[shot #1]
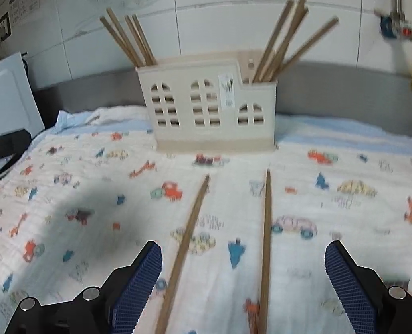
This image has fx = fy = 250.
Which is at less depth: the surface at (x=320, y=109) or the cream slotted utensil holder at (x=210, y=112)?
cream slotted utensil holder at (x=210, y=112)
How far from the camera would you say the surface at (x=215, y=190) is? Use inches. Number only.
12.1
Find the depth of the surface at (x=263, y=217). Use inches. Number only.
10.3
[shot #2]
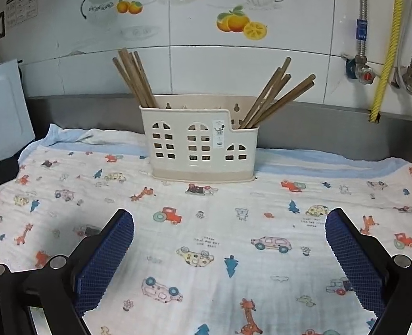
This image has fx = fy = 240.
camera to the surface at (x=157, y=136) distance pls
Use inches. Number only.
16.0
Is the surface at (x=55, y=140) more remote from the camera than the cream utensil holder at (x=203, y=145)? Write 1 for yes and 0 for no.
1
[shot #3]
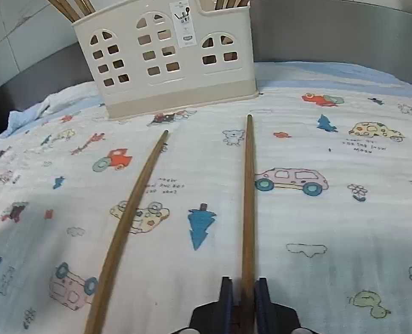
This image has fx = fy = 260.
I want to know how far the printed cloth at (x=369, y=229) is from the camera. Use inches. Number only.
5.1
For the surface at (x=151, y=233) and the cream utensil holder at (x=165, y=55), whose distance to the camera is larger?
cream utensil holder at (x=165, y=55)
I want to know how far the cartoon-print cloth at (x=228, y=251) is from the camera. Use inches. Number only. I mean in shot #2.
12.5
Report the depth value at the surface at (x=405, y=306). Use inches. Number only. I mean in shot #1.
2.0
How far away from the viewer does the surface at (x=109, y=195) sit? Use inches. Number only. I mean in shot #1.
13.1
